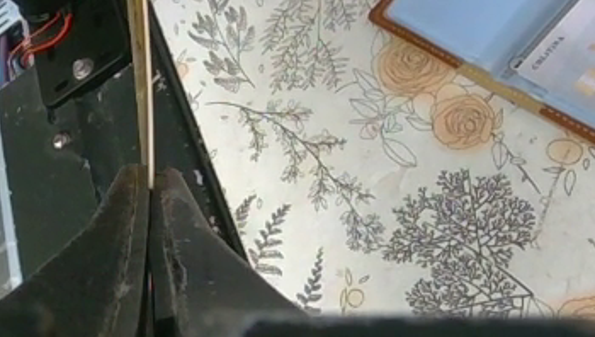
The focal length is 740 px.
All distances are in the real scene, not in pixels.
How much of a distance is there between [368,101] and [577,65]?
0.091 metres

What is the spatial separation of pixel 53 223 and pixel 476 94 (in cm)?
23.5

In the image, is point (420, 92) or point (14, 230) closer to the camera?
point (420, 92)

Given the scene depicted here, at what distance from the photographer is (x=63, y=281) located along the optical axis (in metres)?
0.084

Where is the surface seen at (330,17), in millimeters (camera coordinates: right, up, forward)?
(17, 80, 394)

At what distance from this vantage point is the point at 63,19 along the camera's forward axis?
0.474 m

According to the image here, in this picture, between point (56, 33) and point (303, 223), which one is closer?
point (303, 223)

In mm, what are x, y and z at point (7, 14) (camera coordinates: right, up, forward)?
(-219, 116, 523)

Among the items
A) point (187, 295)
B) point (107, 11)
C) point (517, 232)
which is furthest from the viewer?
point (107, 11)

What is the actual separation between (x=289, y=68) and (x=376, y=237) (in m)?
0.107

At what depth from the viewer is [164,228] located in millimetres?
105

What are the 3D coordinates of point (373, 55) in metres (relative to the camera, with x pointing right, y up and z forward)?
(0.036, 0.056, 0.373)

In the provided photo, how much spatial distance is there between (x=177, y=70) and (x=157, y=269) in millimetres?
345

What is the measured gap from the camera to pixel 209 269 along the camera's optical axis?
0.090 metres

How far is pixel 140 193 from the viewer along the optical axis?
0.121 metres

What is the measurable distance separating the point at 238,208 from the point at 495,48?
138 millimetres

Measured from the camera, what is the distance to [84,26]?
46.4 cm

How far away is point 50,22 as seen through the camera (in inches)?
18.85

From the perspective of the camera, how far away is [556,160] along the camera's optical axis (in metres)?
0.316

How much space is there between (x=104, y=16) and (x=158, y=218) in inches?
14.97

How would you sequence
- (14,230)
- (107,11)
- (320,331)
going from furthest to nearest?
(107,11) > (14,230) > (320,331)

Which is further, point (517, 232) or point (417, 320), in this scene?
point (517, 232)

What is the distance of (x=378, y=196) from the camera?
1.115 ft
